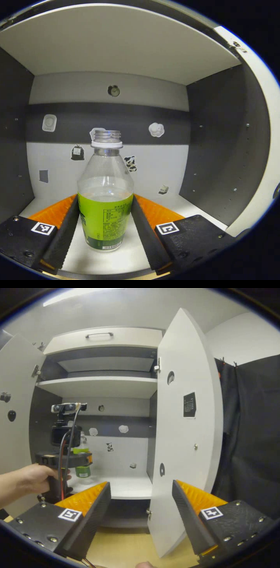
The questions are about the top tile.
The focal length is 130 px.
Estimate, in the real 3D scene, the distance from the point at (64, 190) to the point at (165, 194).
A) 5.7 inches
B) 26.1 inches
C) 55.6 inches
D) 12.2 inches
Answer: D
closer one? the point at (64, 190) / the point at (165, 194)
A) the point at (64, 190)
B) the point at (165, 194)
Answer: A
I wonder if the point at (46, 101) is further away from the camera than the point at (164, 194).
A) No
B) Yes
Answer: A
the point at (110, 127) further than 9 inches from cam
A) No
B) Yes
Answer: B
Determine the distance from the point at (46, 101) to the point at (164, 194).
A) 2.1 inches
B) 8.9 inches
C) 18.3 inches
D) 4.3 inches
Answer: C
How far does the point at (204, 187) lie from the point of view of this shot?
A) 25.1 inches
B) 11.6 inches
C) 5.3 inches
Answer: B
